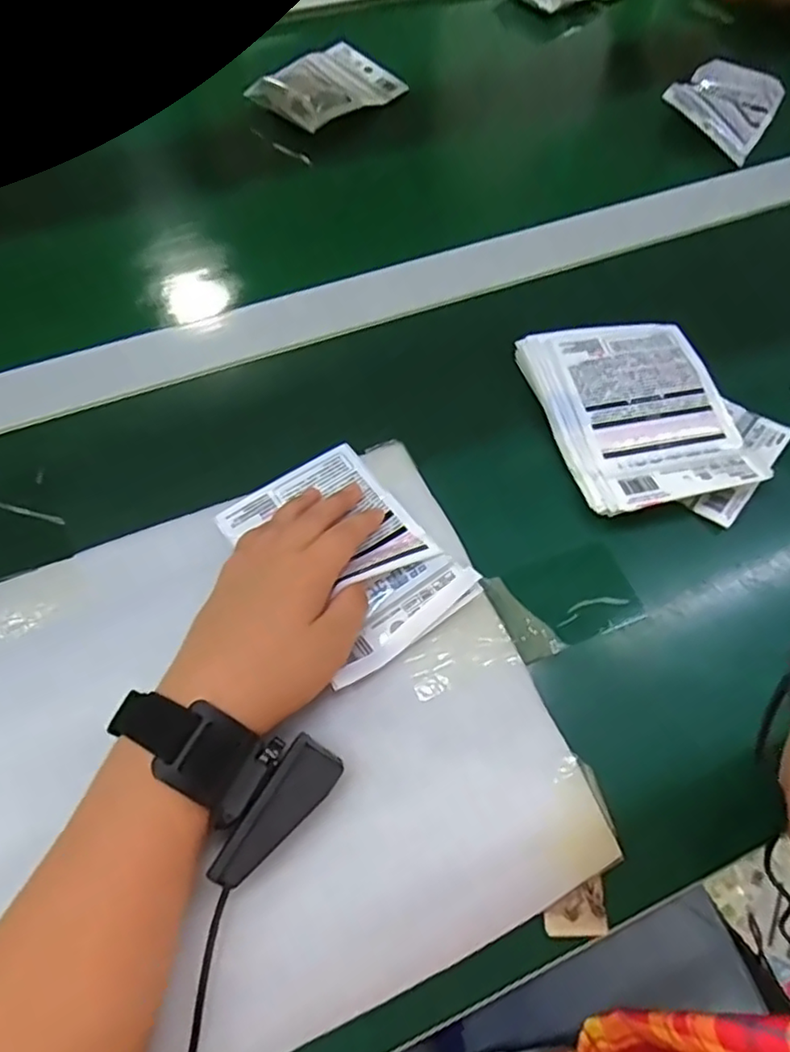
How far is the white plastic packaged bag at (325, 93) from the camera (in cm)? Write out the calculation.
Edges: (244, 95), (408, 88)
Physical size ≈ 16.0 cm
Apparent size = √((408 − 244)² + (95 − 88)²) = 164 px
Focal length ≈ 630 px
Depth = focal length × physical size ÷ apparent size = 630 × 16.0 ÷ 164 = 61.5 cm
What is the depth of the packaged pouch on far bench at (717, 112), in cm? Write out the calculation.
Edges: (665, 90), (745, 163)
Physical size ≈ 10.4 cm
Apparent size = √((745 − 665)² + (163 − 90)²) = 108 px
Depth = focal length × physical size ÷ apparent size = 630 × 10.4 ÷ 108 = 60.7 cm
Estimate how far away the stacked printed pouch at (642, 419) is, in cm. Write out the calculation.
Edges: (515, 344), (770, 476)
Physical size ≈ 19.6 cm
Apparent size = √((770 − 515)² + (476 − 344)²) = 287 px
Depth = focal length × physical size ÷ apparent size = 630 × 19.6 ÷ 287 = 43.0 cm
